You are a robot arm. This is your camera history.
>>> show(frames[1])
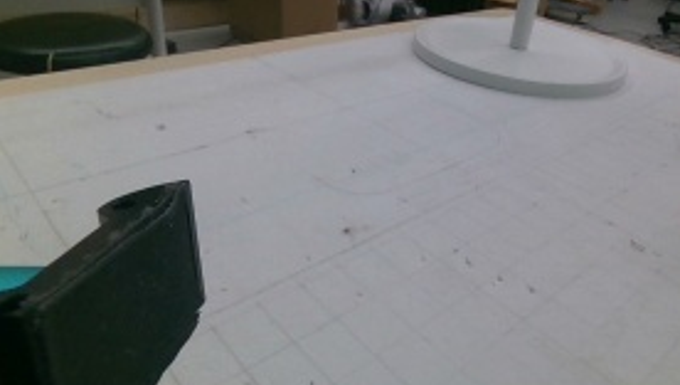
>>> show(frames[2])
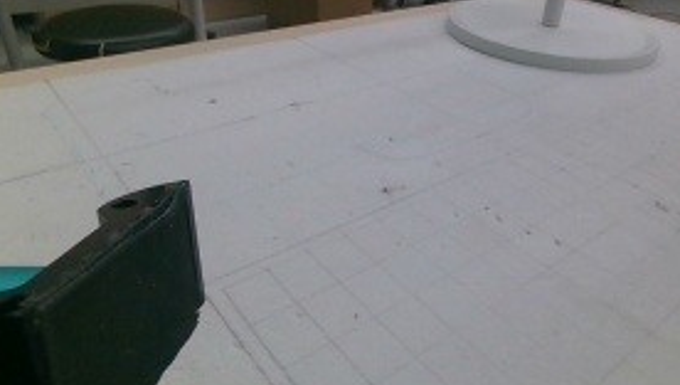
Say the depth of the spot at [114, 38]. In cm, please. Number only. 111.3
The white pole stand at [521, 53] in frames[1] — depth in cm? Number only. 48.8
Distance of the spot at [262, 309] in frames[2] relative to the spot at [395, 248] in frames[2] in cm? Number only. 6.5
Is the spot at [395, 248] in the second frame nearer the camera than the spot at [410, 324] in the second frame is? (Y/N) N
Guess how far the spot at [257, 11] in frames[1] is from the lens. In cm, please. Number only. 222.5
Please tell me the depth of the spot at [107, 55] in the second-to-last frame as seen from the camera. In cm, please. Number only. 110.5
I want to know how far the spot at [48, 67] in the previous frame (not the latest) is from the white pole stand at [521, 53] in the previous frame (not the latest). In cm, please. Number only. 92.3
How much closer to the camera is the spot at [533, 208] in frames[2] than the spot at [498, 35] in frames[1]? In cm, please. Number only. 27.3
